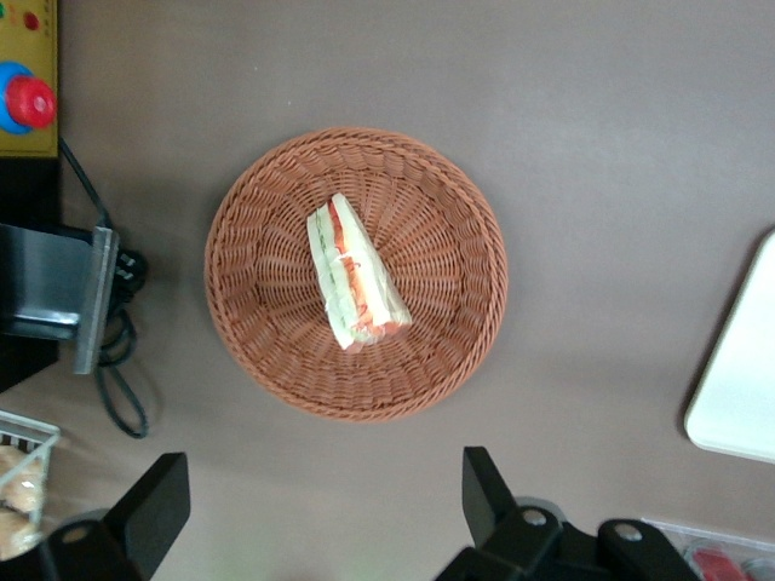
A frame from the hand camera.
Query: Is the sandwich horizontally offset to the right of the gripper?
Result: no
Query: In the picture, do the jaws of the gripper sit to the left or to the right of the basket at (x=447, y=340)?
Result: left
